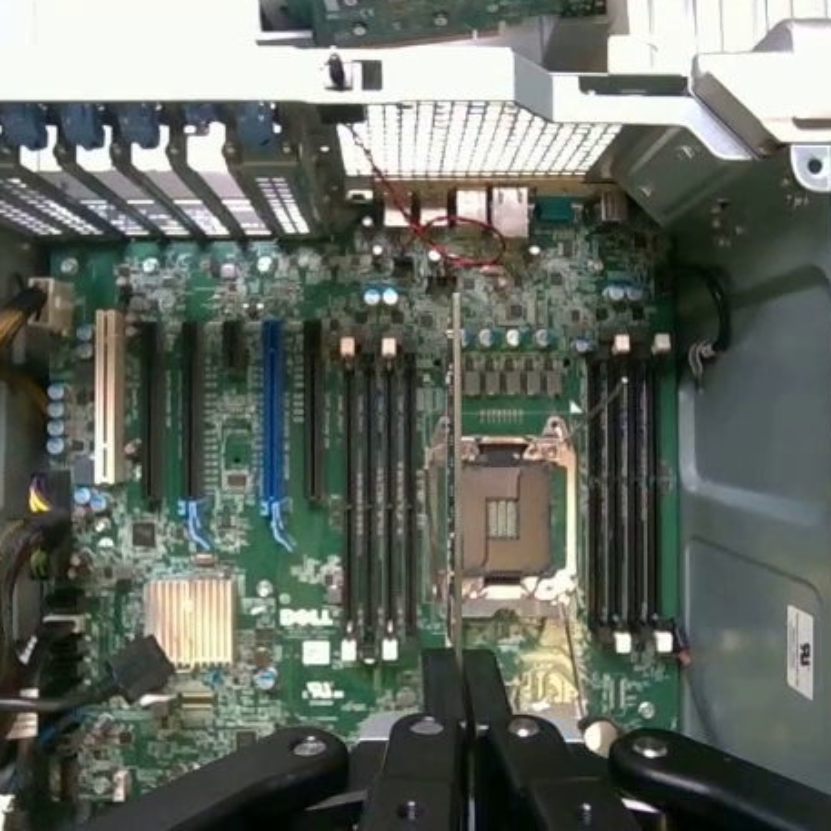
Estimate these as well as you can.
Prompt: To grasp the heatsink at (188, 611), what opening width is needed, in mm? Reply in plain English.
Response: About 44 mm across.

